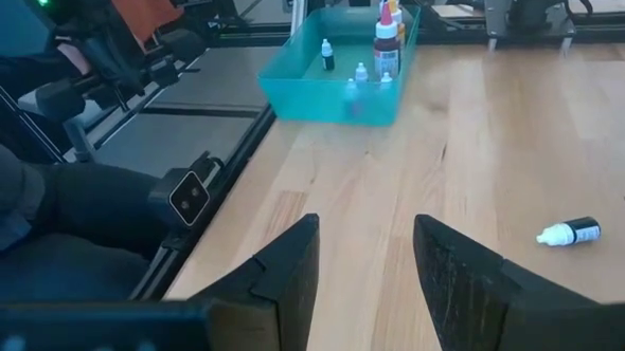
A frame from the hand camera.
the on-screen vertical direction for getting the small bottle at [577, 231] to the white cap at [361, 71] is up
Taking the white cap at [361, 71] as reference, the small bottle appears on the right side in the photo.
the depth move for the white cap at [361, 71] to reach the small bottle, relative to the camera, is closer
